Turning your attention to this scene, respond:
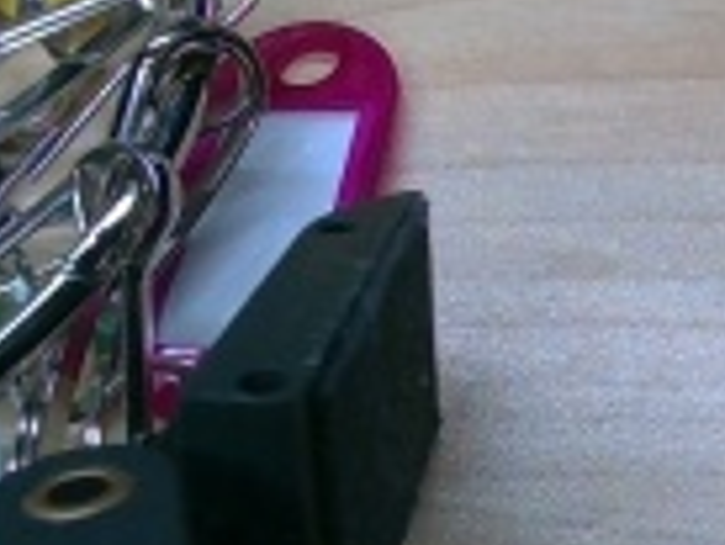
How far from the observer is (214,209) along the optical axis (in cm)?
12.4

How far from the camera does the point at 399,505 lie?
8.5cm

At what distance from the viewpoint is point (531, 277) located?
0.116 m

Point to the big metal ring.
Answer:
(124, 235)

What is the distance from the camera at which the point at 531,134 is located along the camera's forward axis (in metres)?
0.124

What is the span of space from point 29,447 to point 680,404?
2.35 inches

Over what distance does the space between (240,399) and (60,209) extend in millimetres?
53

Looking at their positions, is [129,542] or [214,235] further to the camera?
[214,235]

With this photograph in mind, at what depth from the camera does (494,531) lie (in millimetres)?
106

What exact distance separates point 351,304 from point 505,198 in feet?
0.152

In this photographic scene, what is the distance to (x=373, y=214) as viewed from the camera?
0.092 metres

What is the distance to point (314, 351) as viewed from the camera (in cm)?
7.2

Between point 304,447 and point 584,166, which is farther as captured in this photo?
point 584,166

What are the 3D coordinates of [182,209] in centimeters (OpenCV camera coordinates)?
(-1.7, -0.6, 11.9)

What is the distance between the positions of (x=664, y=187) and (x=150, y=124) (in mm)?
51

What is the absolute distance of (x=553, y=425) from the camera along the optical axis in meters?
0.109

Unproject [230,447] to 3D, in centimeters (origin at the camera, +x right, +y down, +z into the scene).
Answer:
(-0.7, 1.0, 6.9)
